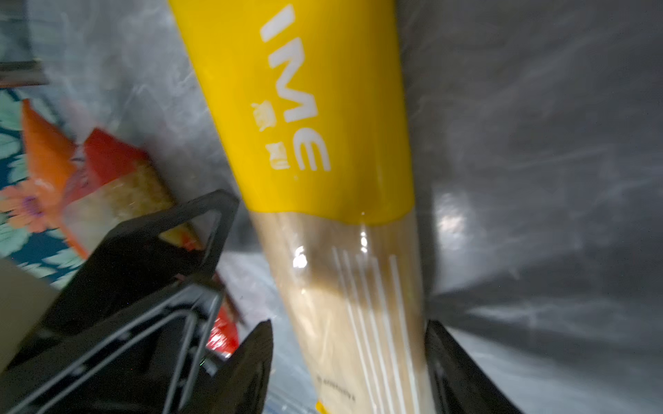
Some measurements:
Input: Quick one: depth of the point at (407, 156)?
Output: 6.9 centimetres
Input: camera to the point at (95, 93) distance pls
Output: 20.8 centimetres
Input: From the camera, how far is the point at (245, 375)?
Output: 7.0 centimetres
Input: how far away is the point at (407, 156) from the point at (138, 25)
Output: 16.8 centimetres
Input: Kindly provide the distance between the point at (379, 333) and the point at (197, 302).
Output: 7.1 centimetres
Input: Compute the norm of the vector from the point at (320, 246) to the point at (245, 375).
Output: 4.3 centimetres
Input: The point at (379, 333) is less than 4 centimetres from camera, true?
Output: no
